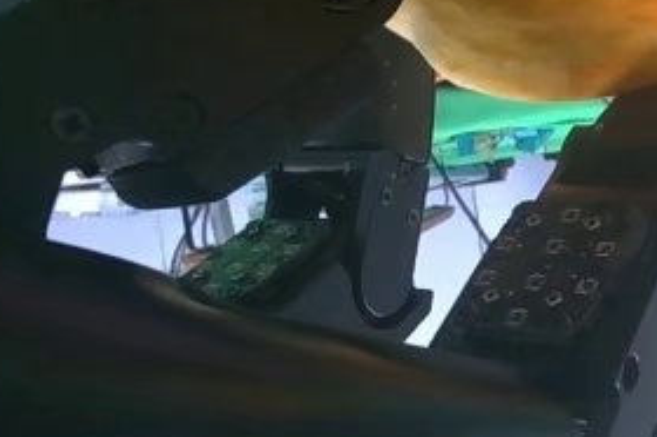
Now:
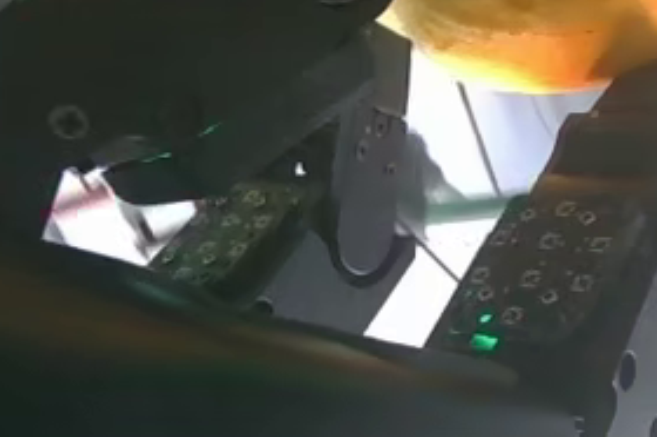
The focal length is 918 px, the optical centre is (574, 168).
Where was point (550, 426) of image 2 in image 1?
on the gripper
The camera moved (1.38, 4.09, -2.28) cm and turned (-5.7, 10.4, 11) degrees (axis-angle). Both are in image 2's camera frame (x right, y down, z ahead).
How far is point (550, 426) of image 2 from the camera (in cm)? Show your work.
In image 1: it moves with the camera, so can't triangulate
Depth: about 7.7 cm
